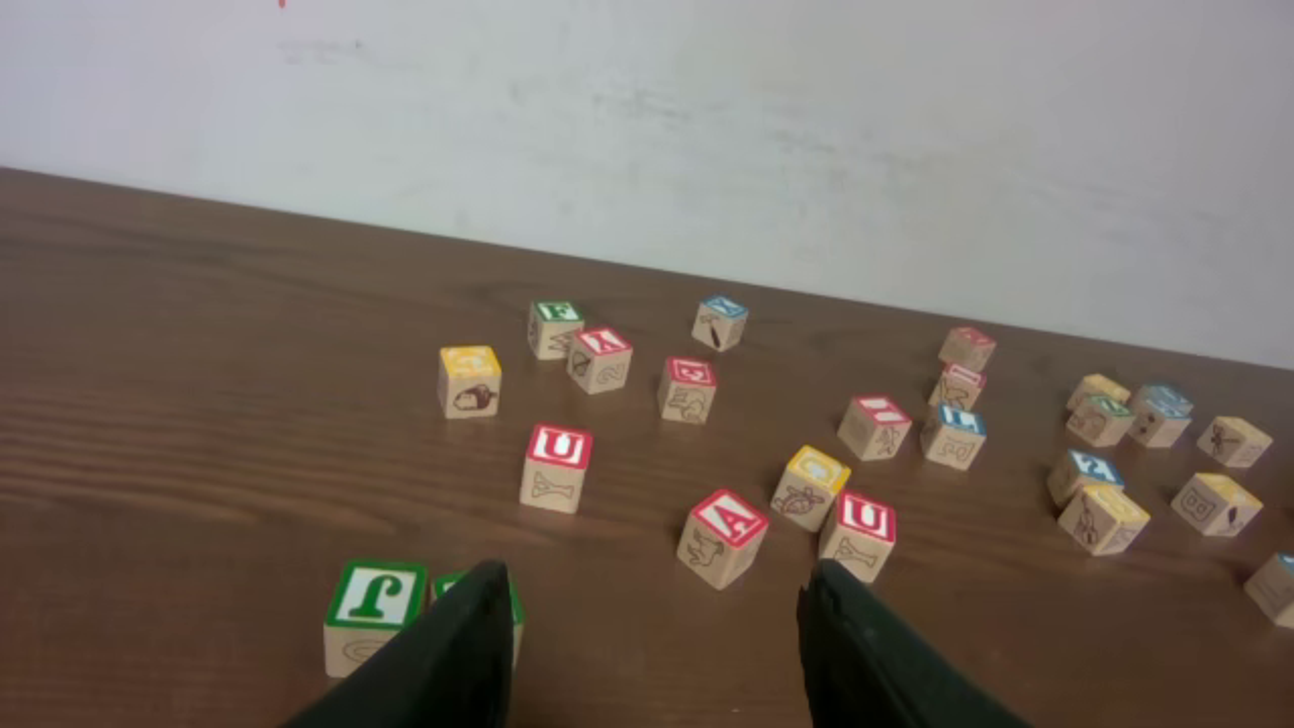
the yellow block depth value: 37.4cm.
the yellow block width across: 3.4cm.
